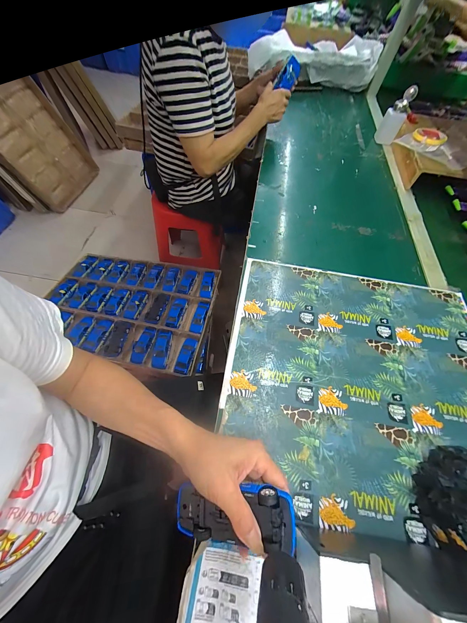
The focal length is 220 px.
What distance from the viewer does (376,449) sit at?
0.322 meters

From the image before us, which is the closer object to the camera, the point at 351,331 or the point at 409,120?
the point at 351,331

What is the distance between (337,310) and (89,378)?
449mm

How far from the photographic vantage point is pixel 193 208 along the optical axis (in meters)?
0.880

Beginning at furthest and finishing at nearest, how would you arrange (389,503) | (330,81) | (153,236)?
(153,236) > (330,81) > (389,503)

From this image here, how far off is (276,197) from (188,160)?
321mm

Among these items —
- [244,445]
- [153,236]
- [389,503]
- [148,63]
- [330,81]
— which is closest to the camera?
[244,445]

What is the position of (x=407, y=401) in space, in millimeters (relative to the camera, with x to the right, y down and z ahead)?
(280, 145, 354)

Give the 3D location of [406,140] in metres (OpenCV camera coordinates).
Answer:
(0.503, -0.499, 0.640)

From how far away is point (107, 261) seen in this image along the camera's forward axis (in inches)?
39.78

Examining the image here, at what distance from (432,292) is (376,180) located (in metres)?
0.371

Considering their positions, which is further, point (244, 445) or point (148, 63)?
point (148, 63)

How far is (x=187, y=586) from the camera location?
0.803 feet

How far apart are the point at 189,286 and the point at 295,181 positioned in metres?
0.531

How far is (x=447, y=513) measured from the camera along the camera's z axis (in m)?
0.260

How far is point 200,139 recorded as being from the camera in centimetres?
60.5

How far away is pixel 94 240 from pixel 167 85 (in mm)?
1311

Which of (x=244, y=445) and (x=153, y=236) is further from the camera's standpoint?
(x=153, y=236)

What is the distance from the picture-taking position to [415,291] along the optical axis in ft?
1.509

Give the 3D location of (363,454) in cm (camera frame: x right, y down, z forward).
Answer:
(18.8, 20.7, 31.8)

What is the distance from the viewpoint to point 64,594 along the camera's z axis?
33.5cm

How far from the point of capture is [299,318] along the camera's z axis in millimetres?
419

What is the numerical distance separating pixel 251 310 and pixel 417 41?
1280mm
